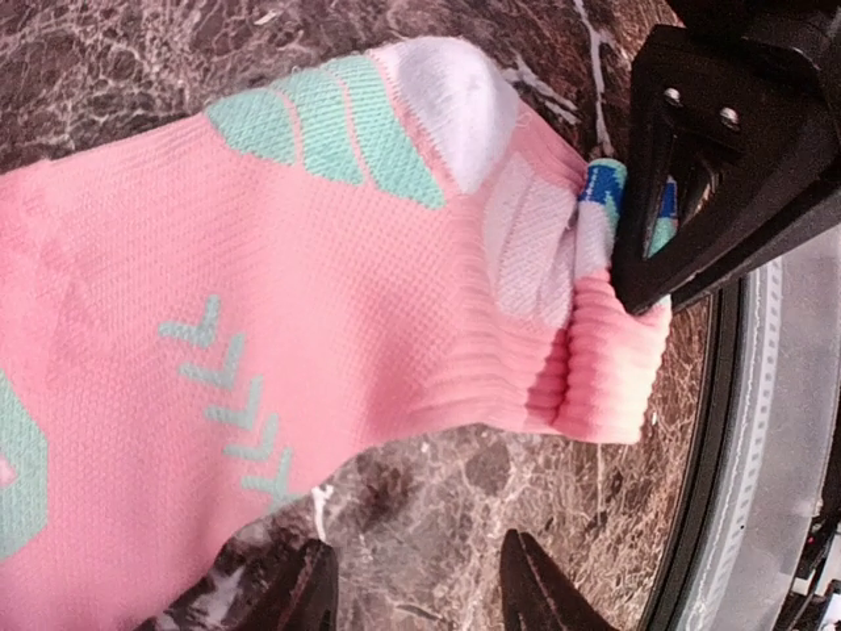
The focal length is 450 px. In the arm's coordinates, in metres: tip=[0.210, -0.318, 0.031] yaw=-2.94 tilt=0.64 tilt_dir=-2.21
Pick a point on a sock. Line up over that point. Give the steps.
Sock: pixel (343, 262)
Where the gripper would land: (384, 525)
Gap right in the picture ≈ -0.014 m
Gap up in the picture ≈ 0.066 m
Picture right, in the arm's axes = (cos(yaw), sin(yaw)) = (cos(-2.94), sin(-2.94)) = (-0.980, -0.200)
Picture up, in the arm's axes = (-sin(yaw), cos(yaw)) = (0.200, -0.980)
Move = gap right × picture right + gap up × picture up = -0.014 × (-0.980, -0.200) + 0.066 × (0.200, -0.980) = (0.027, -0.062) m
Target = tip + move = (0.210, -0.318) + (0.027, -0.062) = (0.237, -0.380) m
Length of the move = √(0.027² + (-0.062)²) = 0.068 m
Lined up before the move (within 0.02 m)? 0.068 ≥ 0.02, so no
